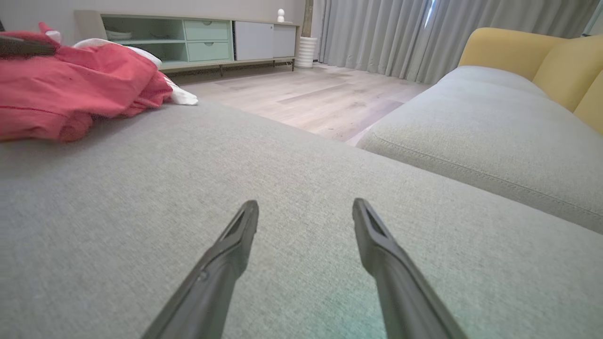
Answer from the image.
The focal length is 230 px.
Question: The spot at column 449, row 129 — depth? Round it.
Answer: Somewhere near 18 inches.

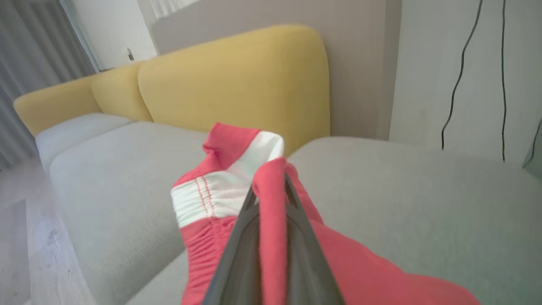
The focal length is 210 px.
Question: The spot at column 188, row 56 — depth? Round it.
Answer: Somewhere near 34 inches.

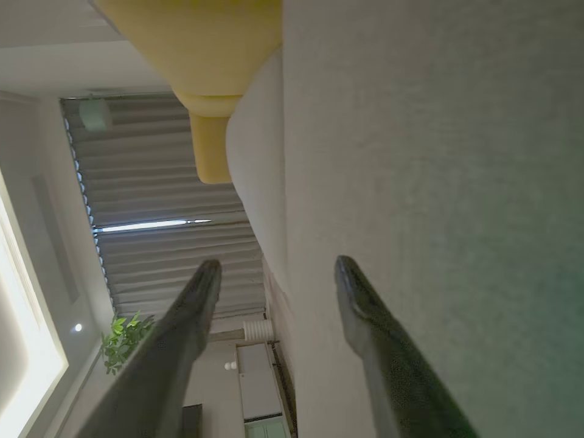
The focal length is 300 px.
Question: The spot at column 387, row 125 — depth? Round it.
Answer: Somewhere near 6 inches.

